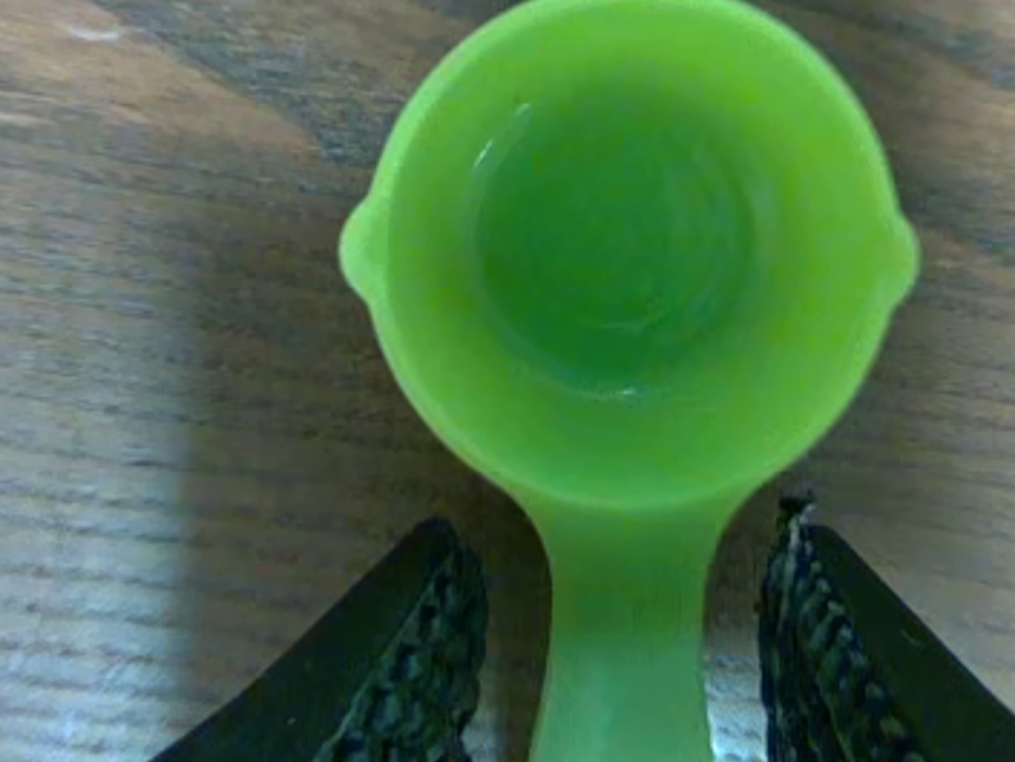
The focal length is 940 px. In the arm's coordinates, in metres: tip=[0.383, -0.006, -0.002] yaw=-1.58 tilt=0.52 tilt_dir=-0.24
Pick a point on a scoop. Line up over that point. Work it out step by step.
Scoop: at (634, 242)
Where the gripper would land: (622, 584)
Offset right in the picture ≈ 0.000 m
Offset up in the picture ≈ 0.035 m
Picture right, in the arm's axes = (cos(yaw), sin(yaw)) = (cos(-1.58), sin(-1.58)) = (-0.009, -1.000)
Picture up, in the arm's axes = (-sin(yaw), cos(yaw)) = (1.000, -0.009)
Move = offset right × picture right + offset up × picture up = 0.000 × (-0.009, -1.000) + 0.035 × (1.000, -0.009) = (0.035, 0.000) m
Target = tip + move = (0.383, -0.006) + (0.035, 0.000) = (0.418, -0.006) m
Length of the move = √(0.035² + 0.000²) = 0.035 m
Lined up before the move (within 0.02 m)? 0.035 ≥ 0.02, so no
